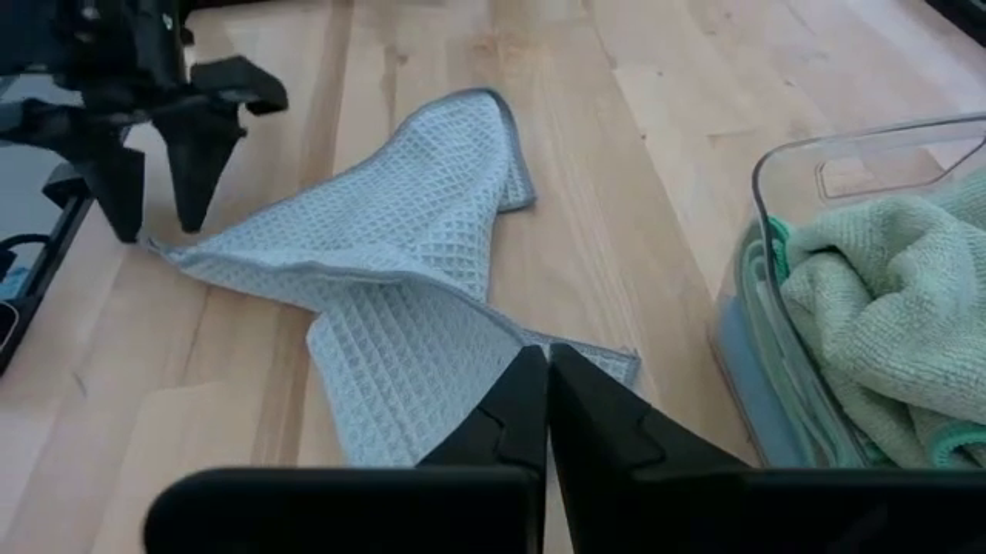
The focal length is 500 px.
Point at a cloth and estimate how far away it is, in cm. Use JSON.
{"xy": [882, 290], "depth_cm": 16.2}
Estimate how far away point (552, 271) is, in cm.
30.6
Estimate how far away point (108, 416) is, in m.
0.271
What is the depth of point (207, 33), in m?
0.511
